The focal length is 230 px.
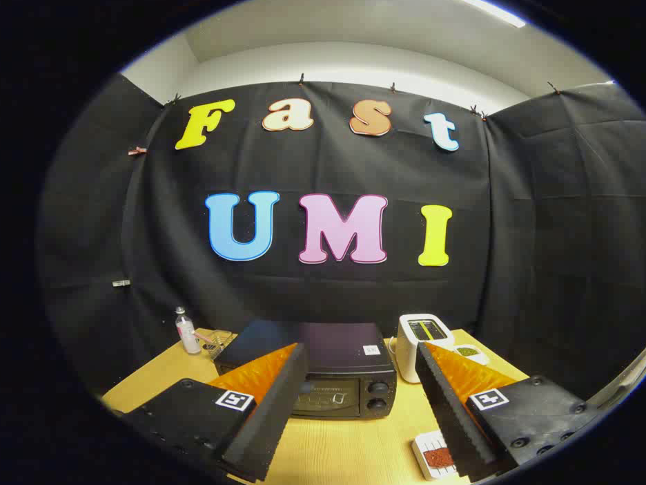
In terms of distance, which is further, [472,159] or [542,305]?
[472,159]

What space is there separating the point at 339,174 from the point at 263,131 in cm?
43.2

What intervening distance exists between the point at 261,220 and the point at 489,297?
3.953 feet

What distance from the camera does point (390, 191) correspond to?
3.054ft

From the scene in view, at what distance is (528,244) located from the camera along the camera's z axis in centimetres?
77.0

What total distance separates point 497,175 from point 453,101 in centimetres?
63.4

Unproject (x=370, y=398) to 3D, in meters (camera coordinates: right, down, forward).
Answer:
(0.072, 0.319, 0.306)

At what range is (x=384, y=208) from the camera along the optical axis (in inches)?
36.51

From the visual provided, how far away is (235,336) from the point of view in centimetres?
84.6

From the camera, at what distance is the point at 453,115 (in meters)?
0.965

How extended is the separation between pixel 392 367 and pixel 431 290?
28.43 inches

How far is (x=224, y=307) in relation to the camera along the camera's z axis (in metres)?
0.880

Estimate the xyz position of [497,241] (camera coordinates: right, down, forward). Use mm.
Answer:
(896, -19, 918)

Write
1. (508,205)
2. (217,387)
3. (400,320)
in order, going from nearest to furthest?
(217,387)
(400,320)
(508,205)

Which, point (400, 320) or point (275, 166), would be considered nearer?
point (400, 320)

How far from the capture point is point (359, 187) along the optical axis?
3.032 ft

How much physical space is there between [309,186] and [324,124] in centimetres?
36.1

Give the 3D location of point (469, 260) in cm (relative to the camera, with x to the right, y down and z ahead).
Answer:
(71.8, 9.8, 94.5)

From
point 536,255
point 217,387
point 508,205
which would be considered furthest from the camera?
point 508,205

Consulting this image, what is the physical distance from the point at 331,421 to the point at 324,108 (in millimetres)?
1310

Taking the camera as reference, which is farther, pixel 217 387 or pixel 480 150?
pixel 480 150

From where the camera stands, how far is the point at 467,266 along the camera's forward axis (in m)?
0.944

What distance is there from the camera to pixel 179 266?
85.8 cm
